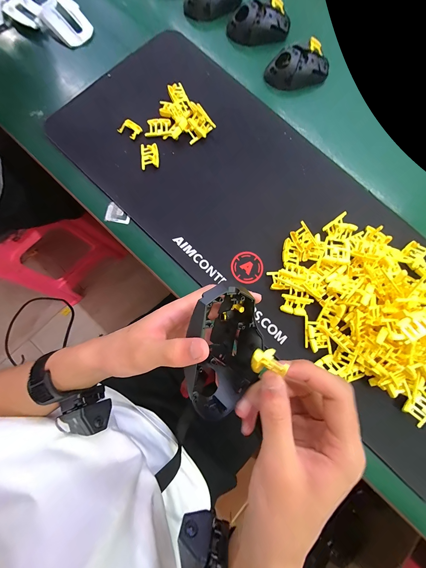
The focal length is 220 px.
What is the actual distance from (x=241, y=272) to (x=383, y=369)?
220mm

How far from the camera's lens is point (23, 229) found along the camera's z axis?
23.33 inches

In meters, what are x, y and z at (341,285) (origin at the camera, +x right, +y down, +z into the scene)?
(0.178, 0.002, 0.302)

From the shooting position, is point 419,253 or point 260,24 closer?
point 419,253

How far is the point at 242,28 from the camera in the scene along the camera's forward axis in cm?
40.0

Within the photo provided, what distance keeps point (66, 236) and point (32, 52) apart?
79.9 cm

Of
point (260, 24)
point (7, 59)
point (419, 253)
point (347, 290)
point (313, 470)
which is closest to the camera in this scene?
point (313, 470)

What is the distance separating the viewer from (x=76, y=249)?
1.145m

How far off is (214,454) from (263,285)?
1.195ft

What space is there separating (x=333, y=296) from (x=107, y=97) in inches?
18.86

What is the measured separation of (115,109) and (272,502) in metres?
0.519

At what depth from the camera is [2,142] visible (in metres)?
0.454

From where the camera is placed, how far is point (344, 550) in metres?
0.646

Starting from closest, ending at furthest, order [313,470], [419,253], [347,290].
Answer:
[313,470]
[347,290]
[419,253]

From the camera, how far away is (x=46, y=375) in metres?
0.225

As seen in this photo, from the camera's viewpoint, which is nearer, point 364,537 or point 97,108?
point 97,108

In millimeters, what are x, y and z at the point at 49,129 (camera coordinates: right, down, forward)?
(-270, -255, 360)

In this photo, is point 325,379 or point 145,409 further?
point 145,409

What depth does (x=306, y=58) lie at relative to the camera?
0.373 m

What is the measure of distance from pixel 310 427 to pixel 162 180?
38.7 centimetres

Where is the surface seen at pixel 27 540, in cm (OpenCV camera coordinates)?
(-14.8, 20.6, 17.5)

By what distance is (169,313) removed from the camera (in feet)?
0.644

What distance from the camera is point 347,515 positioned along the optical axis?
0.696 metres
